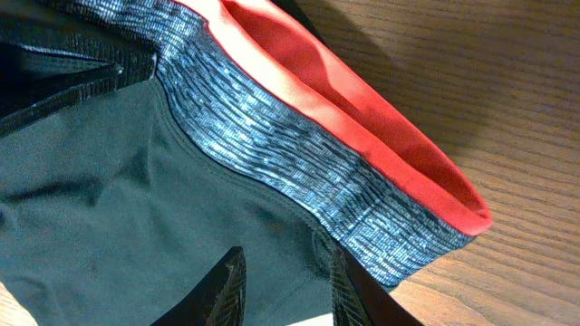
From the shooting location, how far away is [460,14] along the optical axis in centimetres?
12.7

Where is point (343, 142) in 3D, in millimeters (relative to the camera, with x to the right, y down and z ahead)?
(22, -8, 116)

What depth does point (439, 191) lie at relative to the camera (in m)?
0.111

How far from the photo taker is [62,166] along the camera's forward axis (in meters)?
0.194

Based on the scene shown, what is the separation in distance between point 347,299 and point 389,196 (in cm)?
5.1

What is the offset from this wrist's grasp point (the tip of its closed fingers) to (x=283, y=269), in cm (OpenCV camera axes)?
(-0.2, 3.0, 8.2)

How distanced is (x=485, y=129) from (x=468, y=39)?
0.041m

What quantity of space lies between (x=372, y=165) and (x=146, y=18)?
0.117 metres

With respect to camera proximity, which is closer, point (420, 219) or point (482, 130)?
point (420, 219)

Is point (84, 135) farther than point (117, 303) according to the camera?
No

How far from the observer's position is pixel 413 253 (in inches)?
4.82

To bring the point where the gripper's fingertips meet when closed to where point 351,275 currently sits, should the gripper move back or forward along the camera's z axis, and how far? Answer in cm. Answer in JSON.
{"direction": "back", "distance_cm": 1.8}

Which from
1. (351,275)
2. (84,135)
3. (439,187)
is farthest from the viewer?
(84,135)

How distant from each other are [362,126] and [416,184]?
0.099 ft

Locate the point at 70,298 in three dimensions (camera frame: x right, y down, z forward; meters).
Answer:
(-0.172, 0.108, 0.230)

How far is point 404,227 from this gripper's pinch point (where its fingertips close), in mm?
54

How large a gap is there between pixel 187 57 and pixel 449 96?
122 millimetres

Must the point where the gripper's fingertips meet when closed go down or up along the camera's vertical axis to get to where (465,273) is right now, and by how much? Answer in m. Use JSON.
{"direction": "down", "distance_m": 0.026}

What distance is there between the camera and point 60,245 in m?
0.217

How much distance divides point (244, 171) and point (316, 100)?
0.051m

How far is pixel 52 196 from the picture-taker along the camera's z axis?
20.3cm

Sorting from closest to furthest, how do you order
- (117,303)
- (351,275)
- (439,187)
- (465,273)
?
1. (351,275)
2. (439,187)
3. (465,273)
4. (117,303)

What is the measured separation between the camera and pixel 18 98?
11.7cm

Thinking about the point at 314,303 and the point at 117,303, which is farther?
the point at 117,303

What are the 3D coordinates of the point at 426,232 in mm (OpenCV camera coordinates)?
(55, 28, 116)

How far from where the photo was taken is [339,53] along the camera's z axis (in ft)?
0.463

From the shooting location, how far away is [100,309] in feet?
0.744
